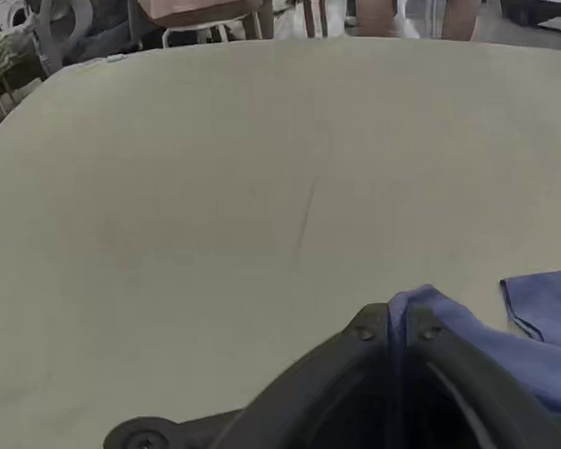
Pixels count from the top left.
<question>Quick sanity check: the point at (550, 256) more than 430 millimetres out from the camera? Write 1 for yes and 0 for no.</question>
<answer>0</answer>
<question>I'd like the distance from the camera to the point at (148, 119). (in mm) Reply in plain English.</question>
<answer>The distance from the camera to the point at (148, 119) comes out to 533 millimetres.</answer>
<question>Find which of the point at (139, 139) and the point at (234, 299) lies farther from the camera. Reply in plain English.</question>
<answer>Looking at the point at (139, 139) and the point at (234, 299), the one further back is the point at (139, 139).</answer>
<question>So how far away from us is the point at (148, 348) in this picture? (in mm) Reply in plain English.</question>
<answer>Relative to the camera, the point at (148, 348) sits at a depth of 273 millimetres.</answer>
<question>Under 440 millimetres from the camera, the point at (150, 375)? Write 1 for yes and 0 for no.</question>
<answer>1</answer>
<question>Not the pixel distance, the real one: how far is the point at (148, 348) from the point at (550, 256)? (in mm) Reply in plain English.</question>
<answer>From the point at (148, 348) to the point at (550, 256) it is 352 millimetres.</answer>
